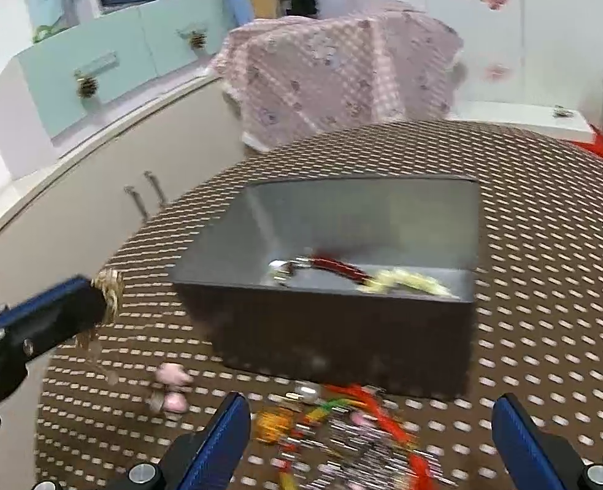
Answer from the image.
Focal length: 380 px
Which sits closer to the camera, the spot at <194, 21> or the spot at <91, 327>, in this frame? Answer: spot at <91, 327>
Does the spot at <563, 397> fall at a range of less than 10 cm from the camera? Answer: nope
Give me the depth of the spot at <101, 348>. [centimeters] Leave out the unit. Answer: 25.8
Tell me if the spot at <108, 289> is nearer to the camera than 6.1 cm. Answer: nope
